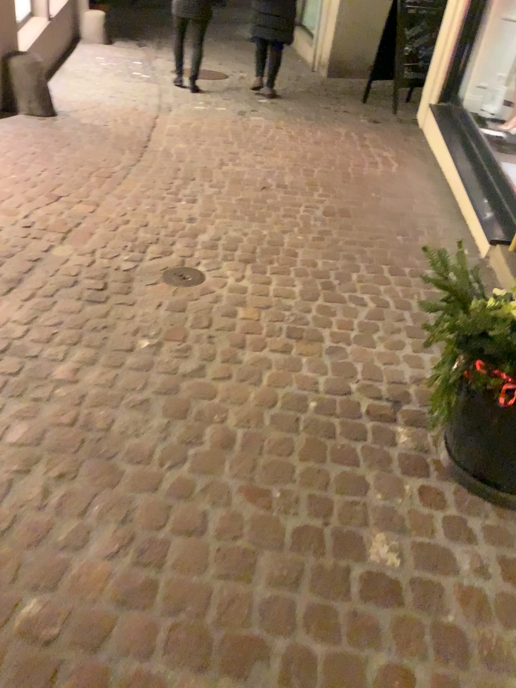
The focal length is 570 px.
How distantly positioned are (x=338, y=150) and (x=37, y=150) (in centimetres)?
241

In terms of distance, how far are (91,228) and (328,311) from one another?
1.37 meters

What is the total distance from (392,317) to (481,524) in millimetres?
1119

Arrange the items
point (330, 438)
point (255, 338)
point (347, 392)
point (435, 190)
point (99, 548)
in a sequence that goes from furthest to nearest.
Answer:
point (435, 190)
point (255, 338)
point (347, 392)
point (330, 438)
point (99, 548)

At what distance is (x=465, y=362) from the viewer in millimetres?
1561

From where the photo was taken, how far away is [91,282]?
8.27 ft

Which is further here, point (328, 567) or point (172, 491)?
point (172, 491)

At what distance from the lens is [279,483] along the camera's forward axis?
1624 millimetres

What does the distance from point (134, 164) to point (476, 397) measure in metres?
3.20

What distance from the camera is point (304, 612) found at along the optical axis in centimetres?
130

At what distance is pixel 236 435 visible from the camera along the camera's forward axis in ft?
5.84

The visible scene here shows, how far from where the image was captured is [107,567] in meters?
1.34

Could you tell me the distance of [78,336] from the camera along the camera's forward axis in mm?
2152

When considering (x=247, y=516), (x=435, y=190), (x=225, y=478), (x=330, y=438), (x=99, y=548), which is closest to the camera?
(x=99, y=548)

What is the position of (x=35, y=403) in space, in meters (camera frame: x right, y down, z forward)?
(-0.71, 0.21, 1.81)

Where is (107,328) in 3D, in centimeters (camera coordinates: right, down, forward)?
(-58, -3, 222)

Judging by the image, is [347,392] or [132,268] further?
[132,268]

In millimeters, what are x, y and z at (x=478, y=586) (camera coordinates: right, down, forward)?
(546, 615, 1402)

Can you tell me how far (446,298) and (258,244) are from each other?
159 centimetres

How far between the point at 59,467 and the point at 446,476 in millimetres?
1136

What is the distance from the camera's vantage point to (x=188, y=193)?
3625 mm

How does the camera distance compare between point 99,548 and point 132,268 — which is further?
point 132,268

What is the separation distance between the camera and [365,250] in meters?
3.12
